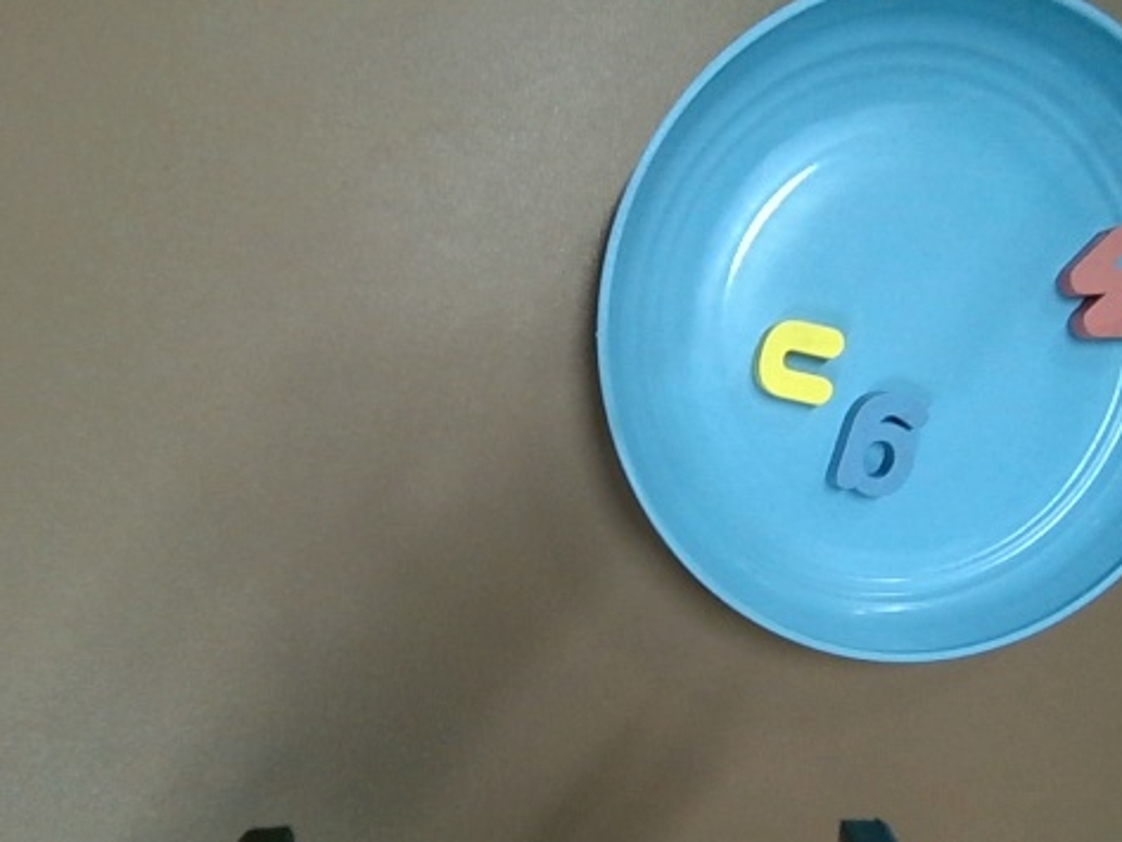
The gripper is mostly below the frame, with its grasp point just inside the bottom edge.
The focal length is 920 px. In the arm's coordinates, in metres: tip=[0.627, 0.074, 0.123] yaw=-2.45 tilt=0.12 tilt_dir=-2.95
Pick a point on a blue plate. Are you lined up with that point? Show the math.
Blue plate: pixel (888, 171)
Spot straight below the gripper: (548, 622)
Gap right in the picture ≈ 0.106 m
Gap up in the picture ≈ 0.136 m
Picture right, in the arm's axes = (cos(yaw), sin(yaw)) = (cos(-2.45), sin(-2.45)) = (-0.770, -0.638)
Picture up, in the arm's axes = (-sin(yaw), cos(yaw)) = (0.638, -0.770)
Move = gap right × picture right + gap up × picture up = 0.106 × (-0.770, -0.638) + 0.136 × (0.638, -0.770) = (0.005, -0.172) m
Goal = tip + move = (0.627, 0.074) + (0.005, -0.172) = (0.632, -0.098) m
Distance to move = √(0.005² + (-0.172)²) = 0.172 m
Lined up (within 0.02 m)? 0.172 ≥ 0.02, so no
